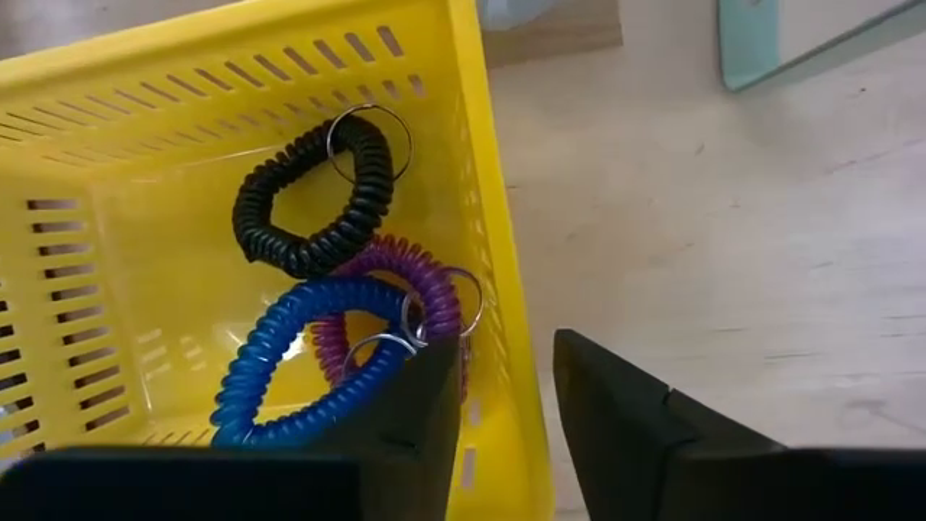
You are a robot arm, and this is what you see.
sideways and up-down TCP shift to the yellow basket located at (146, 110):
left 93 mm and up 52 mm
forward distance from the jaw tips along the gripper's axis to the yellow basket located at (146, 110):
29 mm
